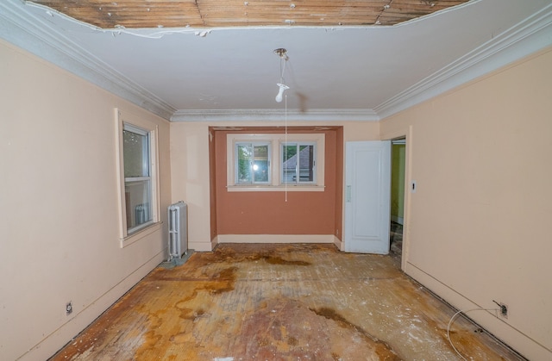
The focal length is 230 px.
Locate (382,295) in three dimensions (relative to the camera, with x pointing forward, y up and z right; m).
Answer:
(2.68, -1.32, 1.23)

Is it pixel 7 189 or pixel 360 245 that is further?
pixel 360 245

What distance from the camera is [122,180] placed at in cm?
269

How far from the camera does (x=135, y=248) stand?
2.93 m

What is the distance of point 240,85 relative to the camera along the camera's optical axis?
271cm

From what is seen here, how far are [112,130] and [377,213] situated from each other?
3.91 meters

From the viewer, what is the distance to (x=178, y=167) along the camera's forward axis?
4043 mm

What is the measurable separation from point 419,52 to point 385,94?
1120 millimetres

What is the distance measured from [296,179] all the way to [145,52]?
10.8 ft

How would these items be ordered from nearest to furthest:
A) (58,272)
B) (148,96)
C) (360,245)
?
(58,272), (148,96), (360,245)

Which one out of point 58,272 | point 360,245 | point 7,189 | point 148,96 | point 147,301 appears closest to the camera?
point 7,189

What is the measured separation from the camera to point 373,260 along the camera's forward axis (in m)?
3.70

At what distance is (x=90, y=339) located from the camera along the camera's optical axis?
1.97 meters

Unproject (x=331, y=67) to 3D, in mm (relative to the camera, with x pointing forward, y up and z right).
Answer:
(2229, 1085, 534)

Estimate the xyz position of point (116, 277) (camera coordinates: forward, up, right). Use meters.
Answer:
(2.54, -1.07, -1.75)

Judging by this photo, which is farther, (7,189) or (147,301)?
(147,301)

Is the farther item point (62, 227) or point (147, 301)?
point (147, 301)

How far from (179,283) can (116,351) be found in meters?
1.10

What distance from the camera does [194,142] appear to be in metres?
4.02

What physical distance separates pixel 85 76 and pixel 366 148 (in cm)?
374

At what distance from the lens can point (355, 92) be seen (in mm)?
2975

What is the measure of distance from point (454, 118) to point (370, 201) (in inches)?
71.9

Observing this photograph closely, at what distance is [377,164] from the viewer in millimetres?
3869
